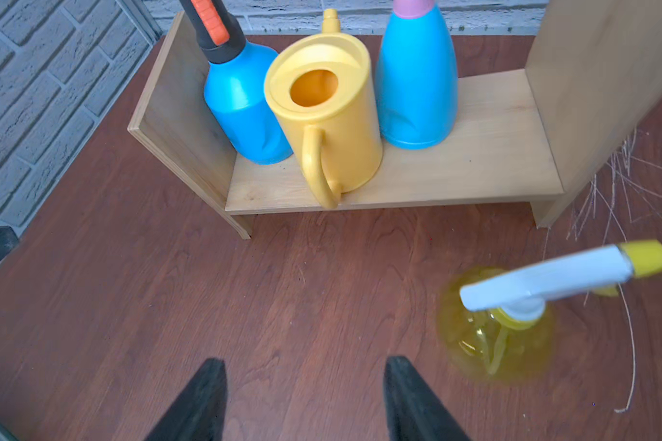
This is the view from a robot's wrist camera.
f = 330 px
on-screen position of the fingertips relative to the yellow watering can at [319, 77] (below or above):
below
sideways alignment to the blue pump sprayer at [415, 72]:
right by 0.091 metres
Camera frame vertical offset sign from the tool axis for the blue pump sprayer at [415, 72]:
up
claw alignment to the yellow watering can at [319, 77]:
right by 0.008 metres, up by 0.044 metres
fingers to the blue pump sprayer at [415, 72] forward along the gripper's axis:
0.234 metres
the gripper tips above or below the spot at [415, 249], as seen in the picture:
below
